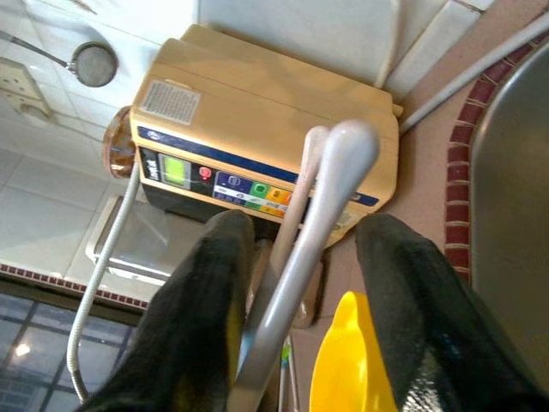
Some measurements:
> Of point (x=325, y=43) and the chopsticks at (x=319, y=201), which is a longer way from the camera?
Point (x=325, y=43).
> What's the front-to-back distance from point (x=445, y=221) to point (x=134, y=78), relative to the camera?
263 mm.
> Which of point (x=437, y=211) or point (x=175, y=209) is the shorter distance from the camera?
Point (x=437, y=211).
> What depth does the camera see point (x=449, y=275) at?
68 mm.
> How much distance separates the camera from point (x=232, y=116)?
336 mm.
